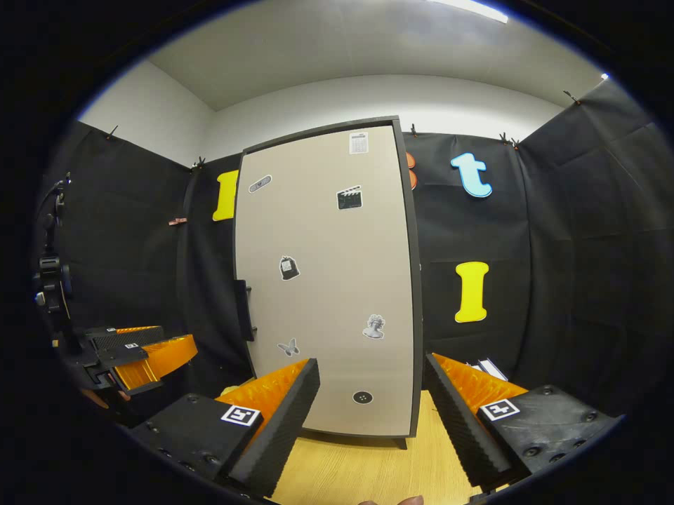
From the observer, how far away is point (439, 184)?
2.777 feet

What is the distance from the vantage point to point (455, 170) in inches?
33.03

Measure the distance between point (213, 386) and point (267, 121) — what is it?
1.69 m

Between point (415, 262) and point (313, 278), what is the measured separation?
0.581 feet

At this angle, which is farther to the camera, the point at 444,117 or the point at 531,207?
the point at 444,117

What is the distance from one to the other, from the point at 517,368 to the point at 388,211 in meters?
1.08

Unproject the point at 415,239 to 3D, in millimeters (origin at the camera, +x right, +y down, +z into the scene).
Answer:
(126, -24, 347)

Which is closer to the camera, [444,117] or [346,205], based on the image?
[346,205]

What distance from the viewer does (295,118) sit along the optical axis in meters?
1.01

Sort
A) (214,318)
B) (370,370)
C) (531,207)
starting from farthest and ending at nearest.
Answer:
(214,318)
(531,207)
(370,370)

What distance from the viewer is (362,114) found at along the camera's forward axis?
992mm

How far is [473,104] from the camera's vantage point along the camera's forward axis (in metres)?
0.90

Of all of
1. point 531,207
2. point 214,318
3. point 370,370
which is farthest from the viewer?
point 214,318

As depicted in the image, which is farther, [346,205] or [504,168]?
[504,168]

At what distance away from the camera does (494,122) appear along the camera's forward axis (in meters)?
0.84

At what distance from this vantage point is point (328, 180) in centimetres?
38.9

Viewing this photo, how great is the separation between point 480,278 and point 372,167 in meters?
0.74

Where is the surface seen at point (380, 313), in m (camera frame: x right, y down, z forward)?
(0.071, 0.116, 0.358)

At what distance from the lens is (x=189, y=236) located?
92.3cm

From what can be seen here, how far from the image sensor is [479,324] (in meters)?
0.77

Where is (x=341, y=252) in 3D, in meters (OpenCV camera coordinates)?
(0.008, -0.001, 0.379)

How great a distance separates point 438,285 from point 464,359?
424mm

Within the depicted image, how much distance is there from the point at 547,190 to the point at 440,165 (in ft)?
1.68
